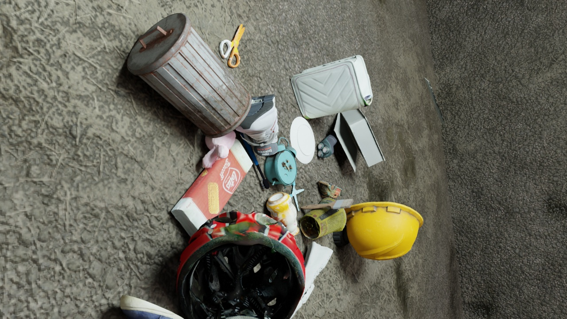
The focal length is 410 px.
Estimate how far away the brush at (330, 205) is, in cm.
107.2
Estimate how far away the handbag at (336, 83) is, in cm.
113.2
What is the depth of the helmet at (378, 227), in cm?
119.2
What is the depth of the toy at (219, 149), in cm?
81.2
